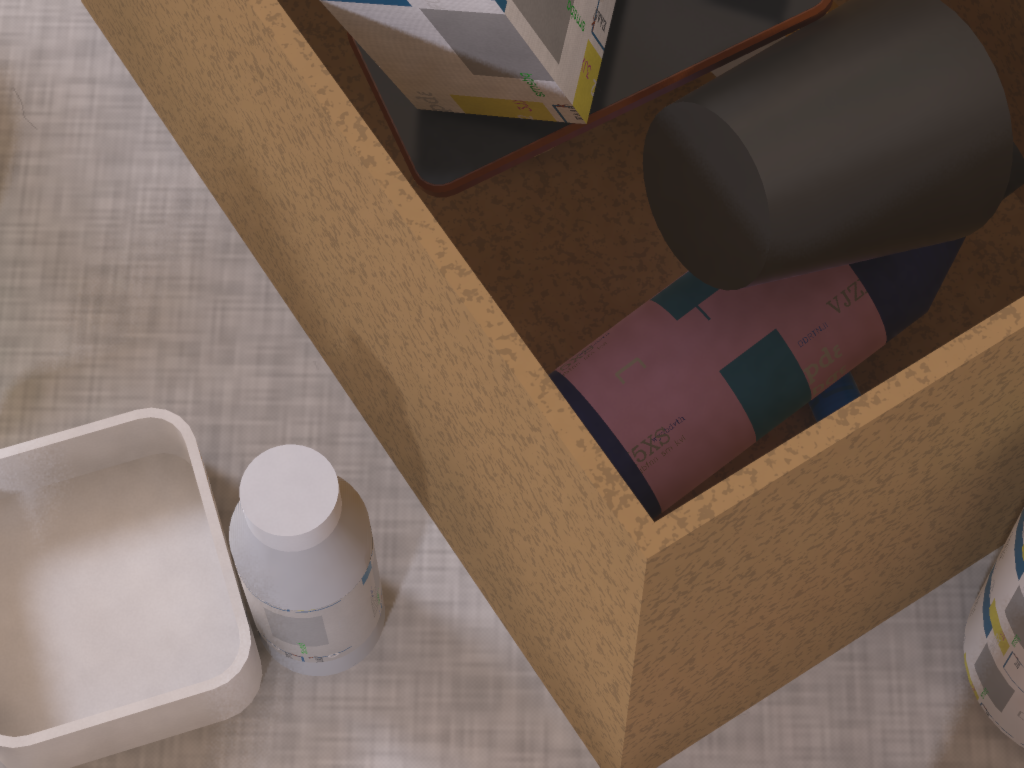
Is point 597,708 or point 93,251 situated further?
point 93,251

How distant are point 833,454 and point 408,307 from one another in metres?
0.140

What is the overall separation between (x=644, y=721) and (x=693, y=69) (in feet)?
0.663

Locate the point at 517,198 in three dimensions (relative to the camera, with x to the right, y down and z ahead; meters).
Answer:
(0.002, -0.070, 0.851)

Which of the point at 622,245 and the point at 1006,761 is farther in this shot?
the point at 622,245

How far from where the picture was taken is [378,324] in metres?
0.703

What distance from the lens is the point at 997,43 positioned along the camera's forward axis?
0.803 m

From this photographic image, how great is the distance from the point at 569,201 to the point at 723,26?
161 millimetres

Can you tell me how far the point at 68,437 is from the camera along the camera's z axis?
777mm

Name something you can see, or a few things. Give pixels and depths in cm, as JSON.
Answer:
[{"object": "bottle", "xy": [307, 562], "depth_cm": 69.4}]

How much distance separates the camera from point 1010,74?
2.647ft

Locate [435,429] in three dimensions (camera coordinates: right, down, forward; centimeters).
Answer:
(-2.4, 1.4, 70.9)

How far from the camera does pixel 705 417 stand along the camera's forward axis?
2.445ft

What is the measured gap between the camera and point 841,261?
69.1 centimetres

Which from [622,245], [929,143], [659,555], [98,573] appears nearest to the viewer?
[659,555]

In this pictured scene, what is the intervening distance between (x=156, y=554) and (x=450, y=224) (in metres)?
0.166

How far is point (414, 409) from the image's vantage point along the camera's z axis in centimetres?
72.3

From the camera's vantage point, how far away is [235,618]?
748mm
